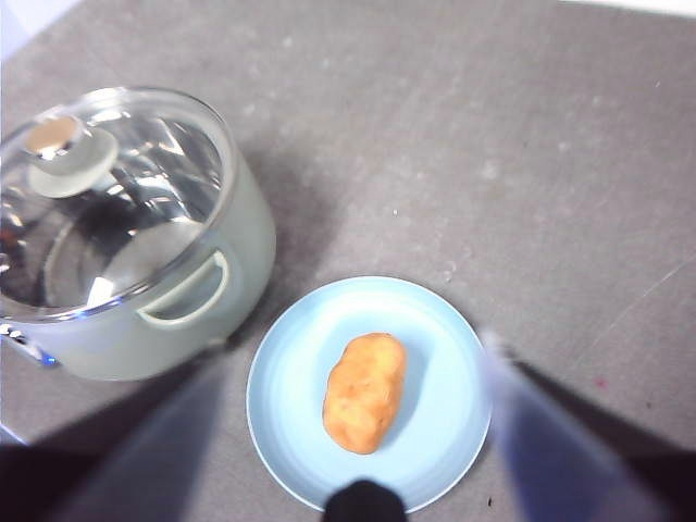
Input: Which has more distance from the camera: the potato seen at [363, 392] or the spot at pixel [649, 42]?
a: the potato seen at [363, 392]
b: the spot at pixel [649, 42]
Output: b
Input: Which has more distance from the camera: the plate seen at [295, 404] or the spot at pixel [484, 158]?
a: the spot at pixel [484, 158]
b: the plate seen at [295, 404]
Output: a
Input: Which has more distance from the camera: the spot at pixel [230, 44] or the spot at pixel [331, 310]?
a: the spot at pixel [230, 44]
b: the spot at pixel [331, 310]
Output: a
